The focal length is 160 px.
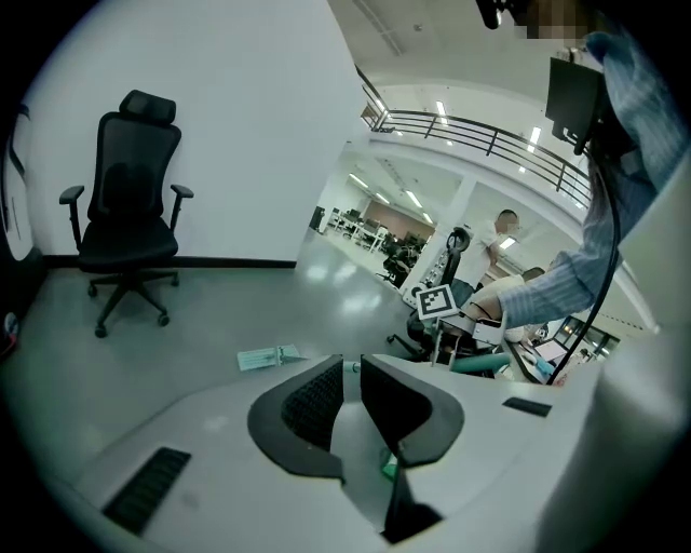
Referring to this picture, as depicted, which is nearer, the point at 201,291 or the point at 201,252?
the point at 201,291

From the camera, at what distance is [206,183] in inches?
33.42

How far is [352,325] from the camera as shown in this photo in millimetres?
1517

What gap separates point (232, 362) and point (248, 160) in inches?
53.60

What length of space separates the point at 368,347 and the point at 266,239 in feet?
4.54

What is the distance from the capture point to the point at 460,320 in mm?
229

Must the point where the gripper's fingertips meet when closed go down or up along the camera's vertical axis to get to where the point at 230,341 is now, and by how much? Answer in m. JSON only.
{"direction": "down", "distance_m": 0.326}

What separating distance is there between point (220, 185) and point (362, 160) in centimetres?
412.9

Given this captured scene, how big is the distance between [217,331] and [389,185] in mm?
5287

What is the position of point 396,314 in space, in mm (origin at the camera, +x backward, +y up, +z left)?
(-2118, -510, -655)

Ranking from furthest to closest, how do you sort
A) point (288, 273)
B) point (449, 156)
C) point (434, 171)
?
point (434, 171)
point (449, 156)
point (288, 273)

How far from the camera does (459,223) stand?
7.380ft

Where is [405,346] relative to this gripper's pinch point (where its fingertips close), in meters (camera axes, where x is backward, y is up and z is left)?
(-1.306, -0.595, -0.528)

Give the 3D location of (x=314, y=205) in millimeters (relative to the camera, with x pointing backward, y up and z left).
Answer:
(-1629, 756, 353)

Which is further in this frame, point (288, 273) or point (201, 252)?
point (288, 273)

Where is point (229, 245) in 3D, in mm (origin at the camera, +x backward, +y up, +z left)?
(-1246, 277, 1048)

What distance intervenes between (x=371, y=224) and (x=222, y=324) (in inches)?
206.87

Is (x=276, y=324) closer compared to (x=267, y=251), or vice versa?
(x=276, y=324)

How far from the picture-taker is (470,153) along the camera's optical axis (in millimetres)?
1918

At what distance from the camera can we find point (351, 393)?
88.1 centimetres

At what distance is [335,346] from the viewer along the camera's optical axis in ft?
3.88

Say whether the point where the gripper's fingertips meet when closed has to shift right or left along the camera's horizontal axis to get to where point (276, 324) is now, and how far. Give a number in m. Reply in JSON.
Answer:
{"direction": "left", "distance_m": 0.521}

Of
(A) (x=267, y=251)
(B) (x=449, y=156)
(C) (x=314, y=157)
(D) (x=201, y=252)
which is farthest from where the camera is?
(B) (x=449, y=156)

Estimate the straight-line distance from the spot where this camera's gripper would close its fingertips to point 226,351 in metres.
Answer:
0.99

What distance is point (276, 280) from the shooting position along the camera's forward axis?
158.4 cm

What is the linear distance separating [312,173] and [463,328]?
166.4 centimetres

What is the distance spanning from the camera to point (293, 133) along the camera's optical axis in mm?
1030
